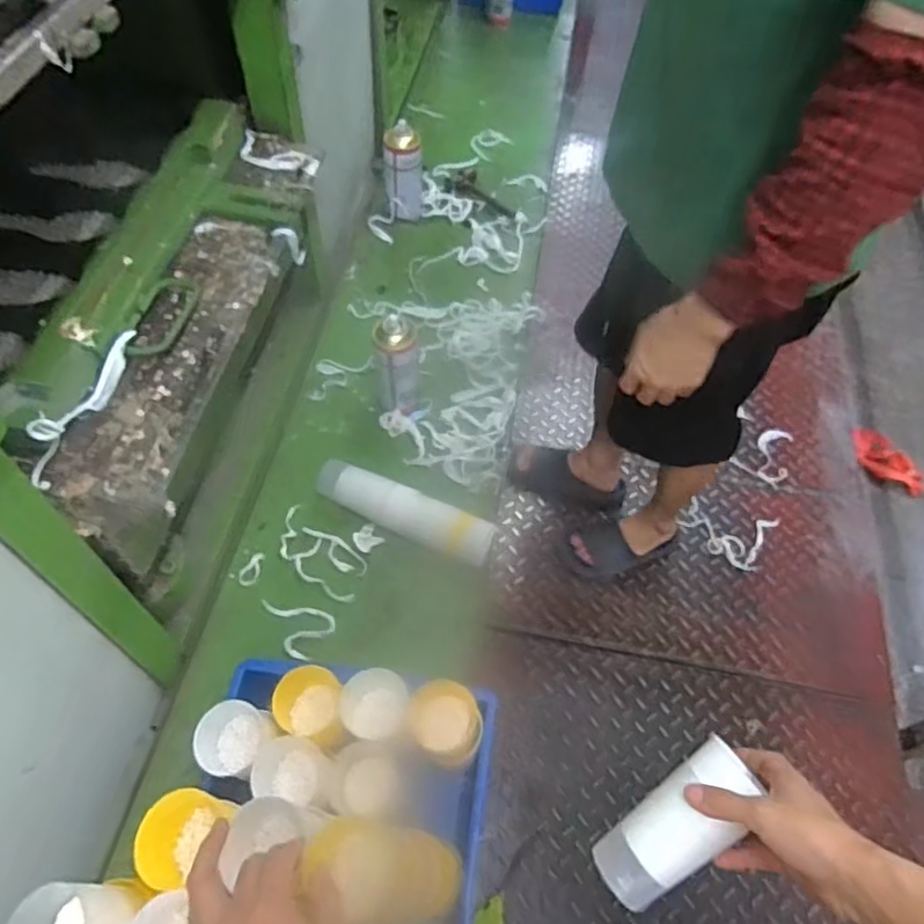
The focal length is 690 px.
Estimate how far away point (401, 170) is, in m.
1.214
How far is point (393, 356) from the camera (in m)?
0.957
